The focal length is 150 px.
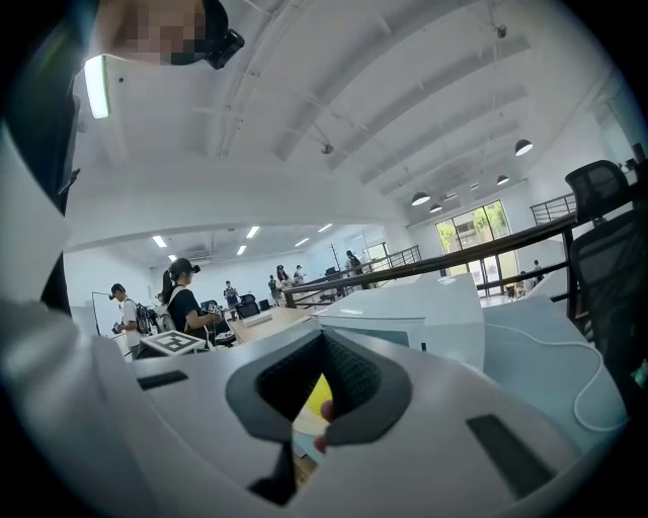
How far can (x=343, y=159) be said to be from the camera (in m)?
3.413

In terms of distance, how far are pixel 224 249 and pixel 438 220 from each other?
8322 mm

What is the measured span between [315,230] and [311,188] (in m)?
1.989

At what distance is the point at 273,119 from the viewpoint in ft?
6.451

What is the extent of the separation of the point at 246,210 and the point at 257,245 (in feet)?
10.018

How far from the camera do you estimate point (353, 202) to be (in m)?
4.169

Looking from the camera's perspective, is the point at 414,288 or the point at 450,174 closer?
the point at 414,288

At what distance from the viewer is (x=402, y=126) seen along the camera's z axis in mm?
2648

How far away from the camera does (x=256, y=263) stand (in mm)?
5362

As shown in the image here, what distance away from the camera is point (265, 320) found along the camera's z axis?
5.533ft

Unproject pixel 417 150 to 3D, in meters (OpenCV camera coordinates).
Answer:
(2.478, -2.817, 3.210)

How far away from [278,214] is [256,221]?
441 millimetres

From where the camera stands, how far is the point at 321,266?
5075 mm

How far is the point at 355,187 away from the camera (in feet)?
14.479

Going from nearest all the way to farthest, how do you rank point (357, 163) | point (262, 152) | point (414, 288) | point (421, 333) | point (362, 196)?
point (421, 333), point (414, 288), point (262, 152), point (357, 163), point (362, 196)

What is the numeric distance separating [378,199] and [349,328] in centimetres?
546.2

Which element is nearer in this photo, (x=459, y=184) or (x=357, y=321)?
(x=357, y=321)

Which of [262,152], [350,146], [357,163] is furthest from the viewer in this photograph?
[357,163]

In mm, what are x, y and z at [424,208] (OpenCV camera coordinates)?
(3971, -1875, 5282)

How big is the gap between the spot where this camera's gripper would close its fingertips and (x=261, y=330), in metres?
1.520

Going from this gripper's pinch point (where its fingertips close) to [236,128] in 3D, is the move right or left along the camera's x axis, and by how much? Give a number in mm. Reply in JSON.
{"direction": "left", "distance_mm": 1255}

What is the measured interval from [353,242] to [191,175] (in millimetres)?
4663

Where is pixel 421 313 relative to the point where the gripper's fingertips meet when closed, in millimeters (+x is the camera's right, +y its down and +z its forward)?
(195, 56, 150)

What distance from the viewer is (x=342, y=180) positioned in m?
4.117

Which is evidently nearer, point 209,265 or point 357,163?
point 357,163

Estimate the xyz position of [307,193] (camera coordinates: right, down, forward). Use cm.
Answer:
(-37.0, -138.3, 322.9)

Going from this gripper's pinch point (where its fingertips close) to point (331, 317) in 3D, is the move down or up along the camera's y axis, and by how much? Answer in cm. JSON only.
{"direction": "down", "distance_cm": 12.2}
